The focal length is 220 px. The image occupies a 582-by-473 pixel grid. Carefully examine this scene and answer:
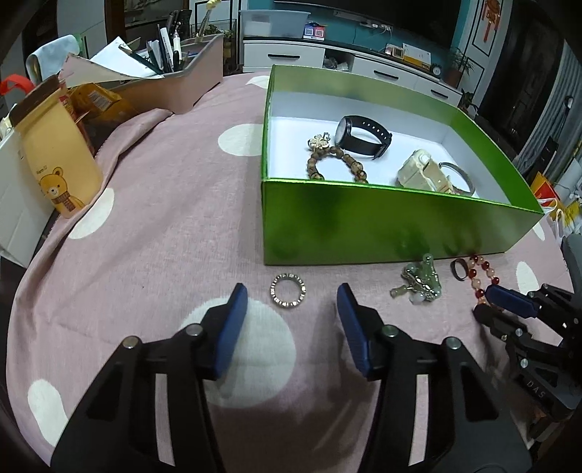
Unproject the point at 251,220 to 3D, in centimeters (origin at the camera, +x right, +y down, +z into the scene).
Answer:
(-3.0, -0.7, 16.4)

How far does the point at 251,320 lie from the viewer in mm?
123

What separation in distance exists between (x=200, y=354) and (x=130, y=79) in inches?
11.98

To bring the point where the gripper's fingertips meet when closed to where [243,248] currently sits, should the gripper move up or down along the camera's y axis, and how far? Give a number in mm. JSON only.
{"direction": "up", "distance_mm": 22}

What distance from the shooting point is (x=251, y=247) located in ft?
0.50

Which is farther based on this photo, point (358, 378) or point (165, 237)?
point (165, 237)

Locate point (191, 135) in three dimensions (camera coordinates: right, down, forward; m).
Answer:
(-0.116, -0.112, 0.226)

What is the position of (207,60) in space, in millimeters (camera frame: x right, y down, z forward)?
(-135, -274, 263)

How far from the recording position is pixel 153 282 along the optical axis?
0.417 ft

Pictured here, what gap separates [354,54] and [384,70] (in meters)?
0.28

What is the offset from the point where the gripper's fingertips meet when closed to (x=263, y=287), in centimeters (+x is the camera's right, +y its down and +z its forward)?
(-1.7, 0.1, 0.5)

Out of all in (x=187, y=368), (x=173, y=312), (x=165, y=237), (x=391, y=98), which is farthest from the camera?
(x=391, y=98)

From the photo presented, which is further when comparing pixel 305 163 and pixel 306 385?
pixel 305 163

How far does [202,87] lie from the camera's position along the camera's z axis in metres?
0.29

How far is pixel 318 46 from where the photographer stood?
1.22 metres

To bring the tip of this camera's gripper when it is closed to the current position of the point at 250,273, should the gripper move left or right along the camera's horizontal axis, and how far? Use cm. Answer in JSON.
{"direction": "left", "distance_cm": 2.6}

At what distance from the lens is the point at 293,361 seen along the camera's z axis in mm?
111

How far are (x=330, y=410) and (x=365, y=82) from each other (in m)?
0.31

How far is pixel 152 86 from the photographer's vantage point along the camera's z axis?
0.21 m

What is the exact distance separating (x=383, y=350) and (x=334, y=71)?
0.872 ft

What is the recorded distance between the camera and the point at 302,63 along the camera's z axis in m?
1.34

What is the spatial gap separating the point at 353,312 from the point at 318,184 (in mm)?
57

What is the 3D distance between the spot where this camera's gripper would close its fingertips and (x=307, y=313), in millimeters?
18

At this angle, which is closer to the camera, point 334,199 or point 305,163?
point 334,199

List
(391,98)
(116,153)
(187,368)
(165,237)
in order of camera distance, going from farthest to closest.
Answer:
(391,98) > (116,153) > (165,237) > (187,368)

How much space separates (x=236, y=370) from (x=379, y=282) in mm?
108

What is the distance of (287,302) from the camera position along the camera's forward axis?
129mm
